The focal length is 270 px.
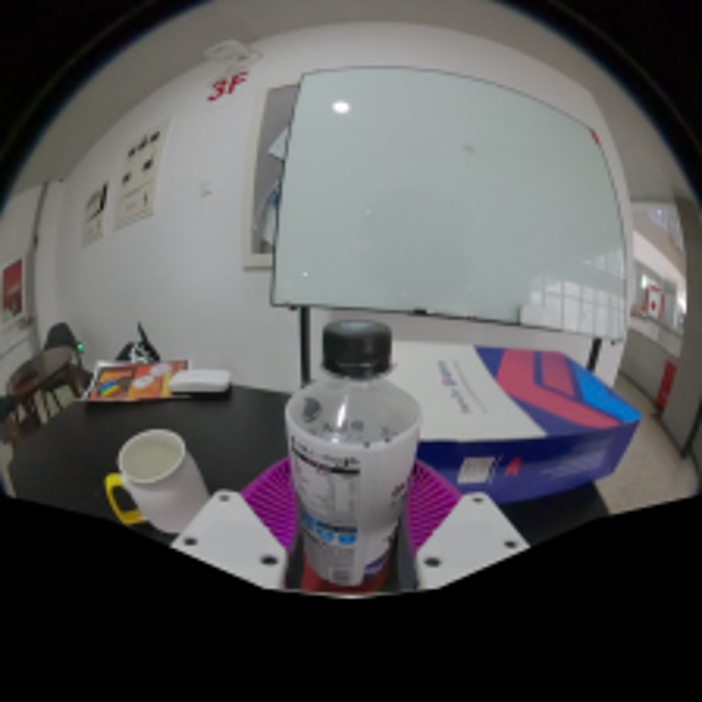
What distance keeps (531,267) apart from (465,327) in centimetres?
49.1

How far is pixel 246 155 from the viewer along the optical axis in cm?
101.2

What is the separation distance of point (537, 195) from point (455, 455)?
2.602 feet

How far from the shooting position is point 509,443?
0.233m

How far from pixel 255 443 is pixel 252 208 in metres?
1.113

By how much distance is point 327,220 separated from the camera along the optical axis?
69.5cm

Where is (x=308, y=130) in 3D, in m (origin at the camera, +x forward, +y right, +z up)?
(0.631, -0.132, 0.680)

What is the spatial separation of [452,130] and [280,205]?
1.885ft

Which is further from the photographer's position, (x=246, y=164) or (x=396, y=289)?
(x=246, y=164)

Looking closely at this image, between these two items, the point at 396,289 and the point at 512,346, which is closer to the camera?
the point at 396,289

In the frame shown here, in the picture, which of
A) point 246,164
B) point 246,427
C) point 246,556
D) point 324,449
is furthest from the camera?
point 246,164

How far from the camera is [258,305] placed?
4.101 feet

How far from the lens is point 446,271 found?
2.214 feet

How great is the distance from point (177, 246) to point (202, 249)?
20.2 centimetres

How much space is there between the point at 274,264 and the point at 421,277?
414 millimetres

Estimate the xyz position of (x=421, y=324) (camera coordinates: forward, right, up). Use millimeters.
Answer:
(1130, 295, 109)

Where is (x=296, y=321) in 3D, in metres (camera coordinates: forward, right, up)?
(1.242, -0.254, 0.133)

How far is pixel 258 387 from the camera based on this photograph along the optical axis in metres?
1.391

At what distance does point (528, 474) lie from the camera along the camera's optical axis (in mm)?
248

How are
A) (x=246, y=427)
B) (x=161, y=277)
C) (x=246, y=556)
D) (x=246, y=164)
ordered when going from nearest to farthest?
(x=246, y=556), (x=246, y=427), (x=246, y=164), (x=161, y=277)

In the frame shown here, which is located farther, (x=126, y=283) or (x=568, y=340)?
(x=126, y=283)

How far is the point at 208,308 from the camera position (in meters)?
1.303

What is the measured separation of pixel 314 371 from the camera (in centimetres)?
129.8
